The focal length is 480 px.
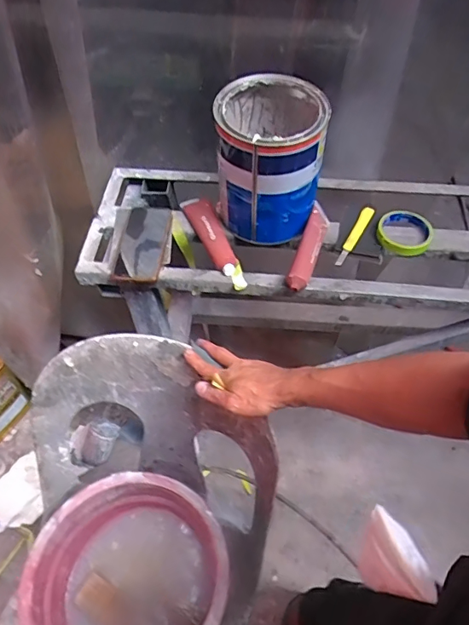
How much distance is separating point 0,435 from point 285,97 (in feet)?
3.986

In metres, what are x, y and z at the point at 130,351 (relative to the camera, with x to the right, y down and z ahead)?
(-0.149, 0.056, 0.693)

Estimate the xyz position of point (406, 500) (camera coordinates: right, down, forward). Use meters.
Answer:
(0.472, 0.516, 1.324)

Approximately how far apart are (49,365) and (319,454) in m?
0.941

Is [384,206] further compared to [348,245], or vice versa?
[384,206]

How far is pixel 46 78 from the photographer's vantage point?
1.081 m

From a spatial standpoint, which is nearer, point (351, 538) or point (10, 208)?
point (10, 208)

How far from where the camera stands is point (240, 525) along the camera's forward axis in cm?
115.1

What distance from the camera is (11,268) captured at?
1.096 m

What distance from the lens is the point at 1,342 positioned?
1.323m

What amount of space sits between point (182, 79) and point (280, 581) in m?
1.444

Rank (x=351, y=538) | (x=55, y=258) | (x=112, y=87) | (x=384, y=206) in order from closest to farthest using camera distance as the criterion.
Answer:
(x=384, y=206) → (x=55, y=258) → (x=351, y=538) → (x=112, y=87)

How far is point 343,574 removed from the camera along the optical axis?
123.1 centimetres

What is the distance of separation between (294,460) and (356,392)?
93.8cm

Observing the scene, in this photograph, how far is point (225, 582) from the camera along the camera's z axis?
0.652 m

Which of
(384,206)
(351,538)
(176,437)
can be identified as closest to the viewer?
(176,437)

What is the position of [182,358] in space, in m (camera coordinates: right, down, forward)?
(-0.072, 0.065, 0.674)

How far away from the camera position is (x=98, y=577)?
74.6cm

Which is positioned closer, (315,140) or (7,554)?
(315,140)

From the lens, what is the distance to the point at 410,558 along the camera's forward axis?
560mm

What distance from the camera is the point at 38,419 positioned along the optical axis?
75.4 centimetres

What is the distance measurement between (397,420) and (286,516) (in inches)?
35.70

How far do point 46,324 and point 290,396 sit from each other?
0.822 metres
